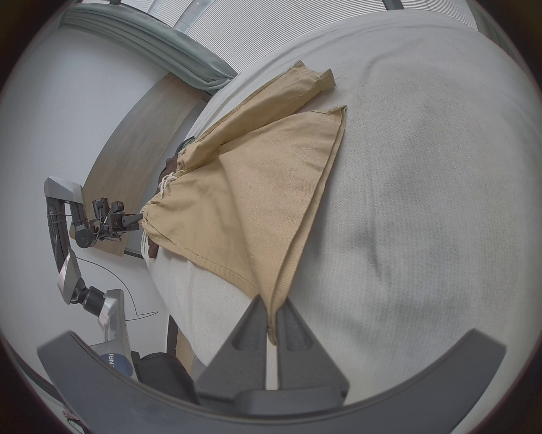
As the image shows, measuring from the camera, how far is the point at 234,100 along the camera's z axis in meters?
0.45

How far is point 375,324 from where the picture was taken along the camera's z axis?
0.07 m

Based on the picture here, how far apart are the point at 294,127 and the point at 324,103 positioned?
6.6 cm

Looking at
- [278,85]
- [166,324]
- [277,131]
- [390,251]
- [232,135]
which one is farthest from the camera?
[166,324]

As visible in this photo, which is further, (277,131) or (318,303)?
(277,131)

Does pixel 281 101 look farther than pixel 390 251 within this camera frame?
Yes

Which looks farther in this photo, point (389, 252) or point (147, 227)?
point (147, 227)

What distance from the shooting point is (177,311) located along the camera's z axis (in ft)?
0.73

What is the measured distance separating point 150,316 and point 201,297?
1188mm

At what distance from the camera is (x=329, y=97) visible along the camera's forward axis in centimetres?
15.5

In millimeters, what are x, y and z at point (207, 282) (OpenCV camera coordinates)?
(-90, 93, 187)

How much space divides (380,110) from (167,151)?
119.1 centimetres

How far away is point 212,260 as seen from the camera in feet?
0.59

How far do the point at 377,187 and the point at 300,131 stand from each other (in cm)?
10.1

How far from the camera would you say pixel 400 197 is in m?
0.08

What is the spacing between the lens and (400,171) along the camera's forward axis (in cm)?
8.4

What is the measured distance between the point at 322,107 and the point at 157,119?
1.21 meters

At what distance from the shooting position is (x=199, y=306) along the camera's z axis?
0.18 metres

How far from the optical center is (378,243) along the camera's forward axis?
0.08 m

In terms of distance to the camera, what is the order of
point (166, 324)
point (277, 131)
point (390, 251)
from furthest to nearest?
point (166, 324)
point (277, 131)
point (390, 251)

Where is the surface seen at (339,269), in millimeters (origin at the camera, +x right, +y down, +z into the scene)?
(49, 37, 95)

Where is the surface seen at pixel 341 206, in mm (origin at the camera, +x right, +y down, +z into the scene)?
(56, -8, 109)

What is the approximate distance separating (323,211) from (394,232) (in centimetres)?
5.6
